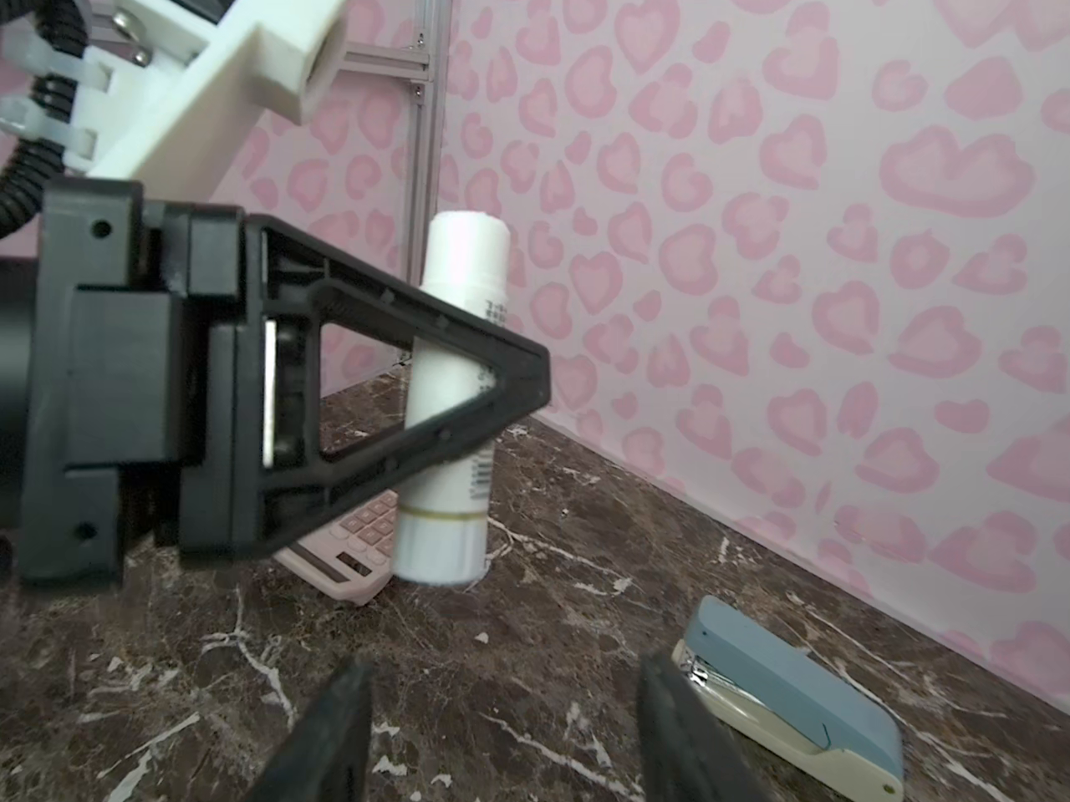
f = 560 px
If this photo were flipped vertically, top to bottom, would the blue-grey stapler be on the left or right side of the pink calculator?
(a) right (b) left
(a) right

After turning the image a quarter turn counterclockwise, would the pink calculator sit below or above the blue-grey stapler?
(a) above (b) below
(b) below

